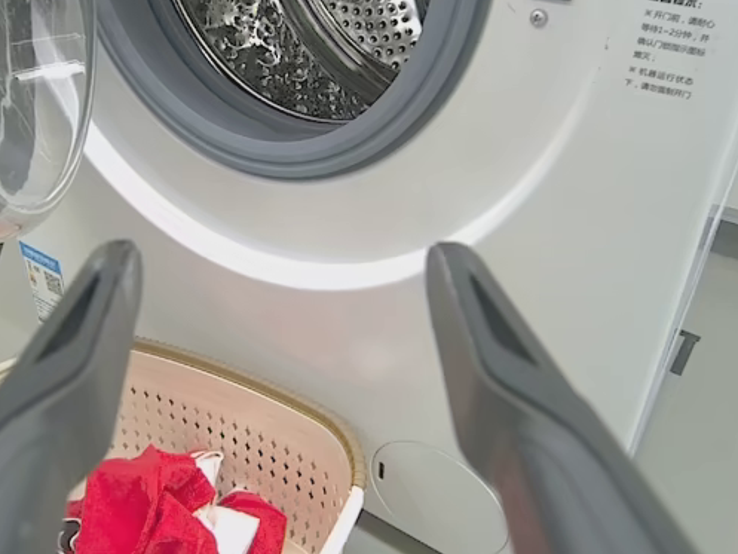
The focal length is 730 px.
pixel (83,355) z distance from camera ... 8 centimetres
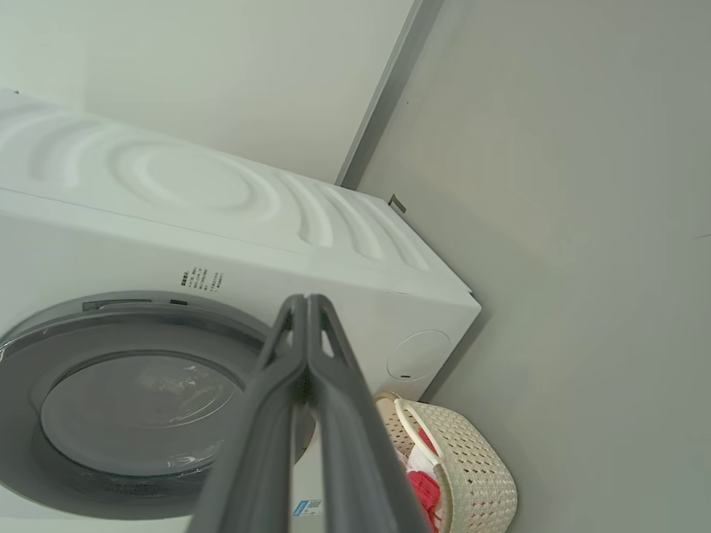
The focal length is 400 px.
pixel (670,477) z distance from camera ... 38 centimetres
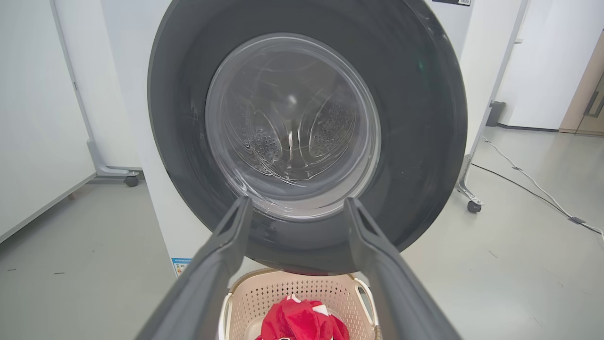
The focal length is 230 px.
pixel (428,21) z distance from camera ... 22 centimetres
